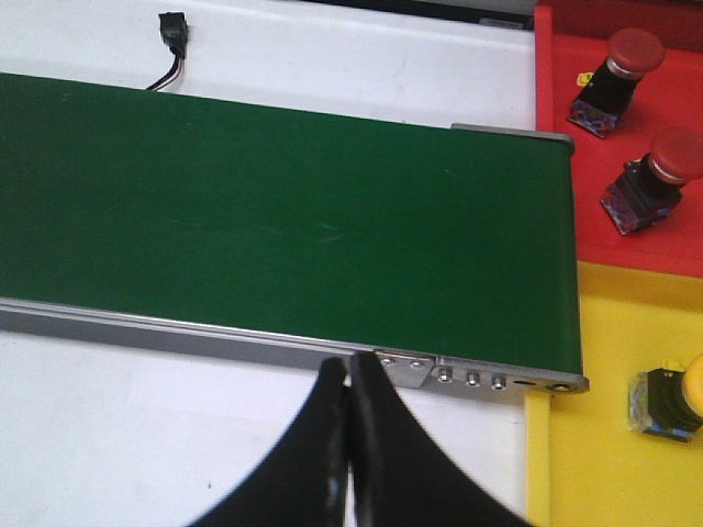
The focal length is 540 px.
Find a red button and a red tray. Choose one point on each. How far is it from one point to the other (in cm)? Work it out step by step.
Red button: at (635, 49), depth ≈ 36.6 cm
Red tray: at (572, 27), depth ≈ 46.7 cm
Offset across the image ≈ 5.6 cm
Depth offset = 46.7 − 36.6 = 10.1 cm
Straight-line distance = √(offset across the image² + depth offset²) = √(5.6² + 10.1²) = 11.5 cm
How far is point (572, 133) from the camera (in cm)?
43.1
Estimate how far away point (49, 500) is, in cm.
31.1
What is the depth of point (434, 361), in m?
0.28
